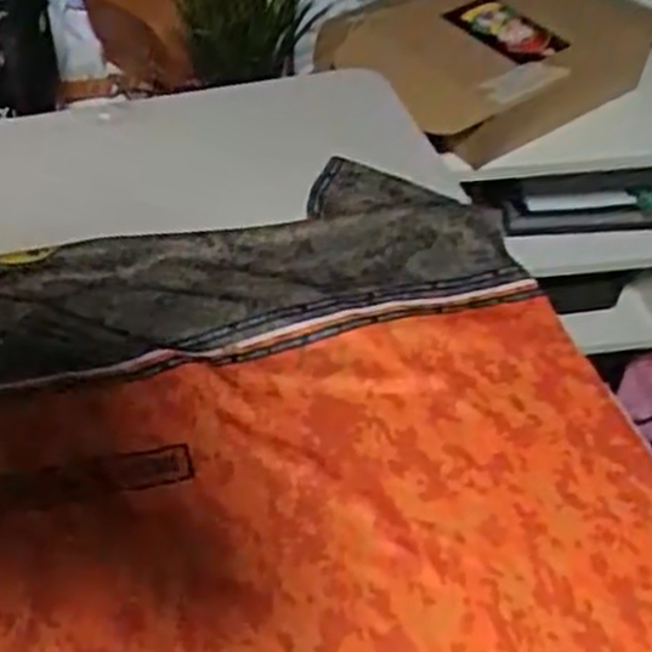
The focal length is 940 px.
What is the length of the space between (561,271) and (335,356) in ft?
1.880

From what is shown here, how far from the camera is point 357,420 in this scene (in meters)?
0.641

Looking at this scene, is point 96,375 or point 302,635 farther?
point 96,375

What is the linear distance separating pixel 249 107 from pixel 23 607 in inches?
20.57

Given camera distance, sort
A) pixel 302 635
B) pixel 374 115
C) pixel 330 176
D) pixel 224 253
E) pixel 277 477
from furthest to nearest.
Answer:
pixel 374 115
pixel 330 176
pixel 224 253
pixel 277 477
pixel 302 635

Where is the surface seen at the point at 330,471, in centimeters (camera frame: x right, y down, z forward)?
(0.3, 9.5, 61.2)

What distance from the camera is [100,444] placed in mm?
619

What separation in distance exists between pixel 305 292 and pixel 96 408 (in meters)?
0.177

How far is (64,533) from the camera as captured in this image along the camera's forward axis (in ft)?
1.902

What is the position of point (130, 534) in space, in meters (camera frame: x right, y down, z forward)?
(-0.123, 0.131, 0.583)

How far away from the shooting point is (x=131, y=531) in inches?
23.07

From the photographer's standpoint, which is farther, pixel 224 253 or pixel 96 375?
pixel 224 253

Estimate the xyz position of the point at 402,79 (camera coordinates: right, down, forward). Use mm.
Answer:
(82, -265, 1014)

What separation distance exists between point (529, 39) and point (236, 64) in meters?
0.329

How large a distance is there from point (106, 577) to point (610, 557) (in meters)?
0.308

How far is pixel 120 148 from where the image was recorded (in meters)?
0.864

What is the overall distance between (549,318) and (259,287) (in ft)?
0.720

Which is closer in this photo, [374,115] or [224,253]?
[224,253]

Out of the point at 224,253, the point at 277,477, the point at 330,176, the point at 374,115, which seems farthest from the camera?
the point at 374,115

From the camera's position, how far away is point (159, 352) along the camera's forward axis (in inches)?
25.95

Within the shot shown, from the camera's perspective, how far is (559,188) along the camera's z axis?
113.5 cm

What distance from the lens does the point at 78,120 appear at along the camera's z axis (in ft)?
2.764

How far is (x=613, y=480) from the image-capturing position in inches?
24.32
